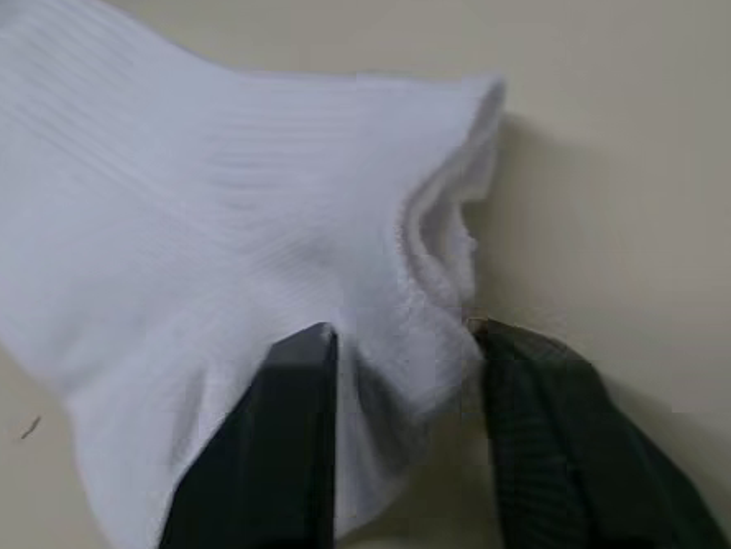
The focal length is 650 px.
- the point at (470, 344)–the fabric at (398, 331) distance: 1.0 centimetres.
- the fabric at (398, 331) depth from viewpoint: 8.8 centimetres.
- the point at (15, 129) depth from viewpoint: 16.3 centimetres.
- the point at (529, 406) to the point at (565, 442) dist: 0.8 centimetres.
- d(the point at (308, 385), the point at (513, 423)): 2.6 centimetres.
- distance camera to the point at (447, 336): 8.3 centimetres.
